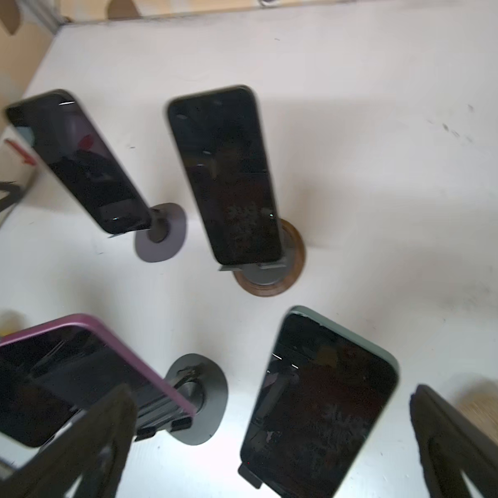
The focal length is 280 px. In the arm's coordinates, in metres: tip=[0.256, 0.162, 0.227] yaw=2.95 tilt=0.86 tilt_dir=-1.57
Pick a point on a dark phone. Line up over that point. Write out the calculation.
Dark phone: pixel (330, 381)
Spot straight below the gripper: (300, 382)
Gap right in the picture ≈ 0.018 m
Gap up in the picture ≈ 0.000 m
Picture right, in the arm's axes = (cos(yaw), sin(yaw)) = (cos(2.95), sin(2.95)) = (-0.982, 0.190)
Picture up, in the arm's axes = (-sin(yaw), cos(yaw)) = (-0.190, -0.982)
Move = gap right × picture right + gap up × picture up = 0.018 × (-0.982, 0.190) + 0.000 × (-0.190, -0.982) = (-0.018, 0.003) m
Target = tip + move = (0.256, 0.162) + (-0.018, 0.003) = (0.238, 0.165) m
Distance to move = √((-0.018)² + 0.003²) = 0.018 m
Lined up before the move (within 0.02 m)? 0.018 < 0.02, so yes
